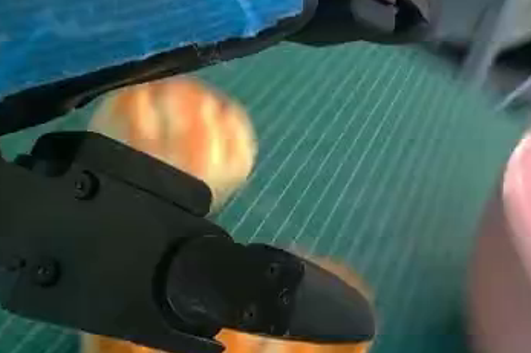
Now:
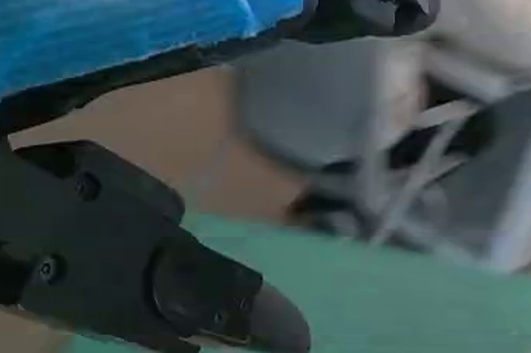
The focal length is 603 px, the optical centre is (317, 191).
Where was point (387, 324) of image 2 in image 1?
[435, 122]
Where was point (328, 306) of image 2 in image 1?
[387, 86]
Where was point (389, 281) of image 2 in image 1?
[454, 95]
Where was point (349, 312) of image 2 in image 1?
[404, 98]
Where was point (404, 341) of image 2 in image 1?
[444, 139]
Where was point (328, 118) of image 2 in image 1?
out of view
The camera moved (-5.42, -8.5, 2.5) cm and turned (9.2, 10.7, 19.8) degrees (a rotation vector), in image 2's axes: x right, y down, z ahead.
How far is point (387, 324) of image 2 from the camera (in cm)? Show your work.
In image 1: (435, 122)
Lens distortion: small
With the camera's turn undone = (435, 122) rotated by (-9.2, -10.7, -19.8) degrees = (309, 202)
Shift in y = 202 − 324 = -122 px
Pixels from centre = 202 − 191 = 11 px
Depth = (focal length × move down − pixels from centre × move ahead) / shift = (603 × (-8.5) − 11 × 2.5) / (-122) = (-5125.5 − 27.5) / (-122) = -5153 / (-122) = 42.2 cm
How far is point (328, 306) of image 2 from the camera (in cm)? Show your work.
In image 1: (387, 86)
Lens distortion: small
With the camera's turn undone = (387, 86) rotated by (-9.2, -10.7, -19.8) degrees = (253, 184)
Shift in y = 184 − 306 = -122 px
Pixels from centre = 184 − 191 = -7 px
Depth = (focal length × move down − pixels from centre × move ahead) / shift = (603 × (-8.5) − (-7) × 2.5) / (-122) = (-5125.5 − (-17.5)) / (-122) = -5108 / (-122) = 41.9 cm
